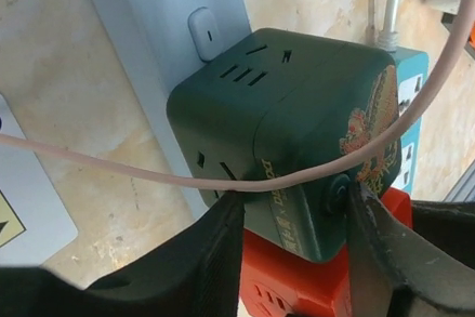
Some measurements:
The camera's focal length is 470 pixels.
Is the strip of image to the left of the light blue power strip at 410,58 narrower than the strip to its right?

no

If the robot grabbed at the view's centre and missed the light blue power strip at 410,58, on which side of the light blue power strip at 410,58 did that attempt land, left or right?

left

